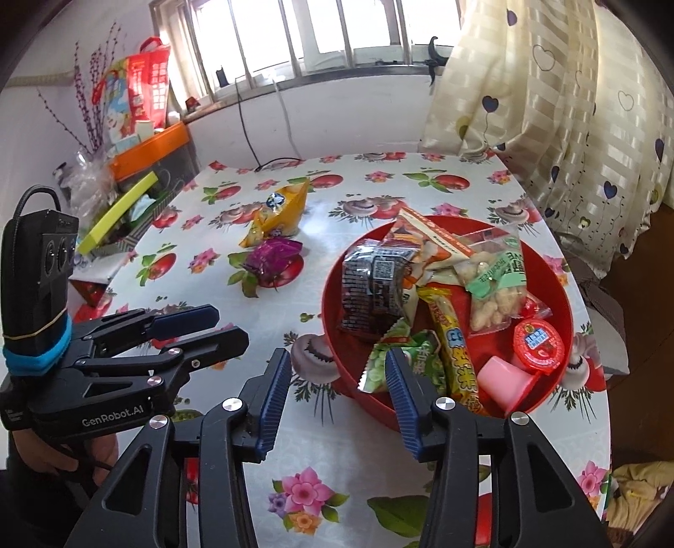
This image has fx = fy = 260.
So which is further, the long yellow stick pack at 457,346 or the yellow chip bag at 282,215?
yellow chip bag

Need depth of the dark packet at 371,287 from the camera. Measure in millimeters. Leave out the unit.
187

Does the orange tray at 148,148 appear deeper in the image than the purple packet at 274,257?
Yes

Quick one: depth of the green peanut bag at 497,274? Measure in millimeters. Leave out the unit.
182

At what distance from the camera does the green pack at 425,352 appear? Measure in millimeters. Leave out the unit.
157

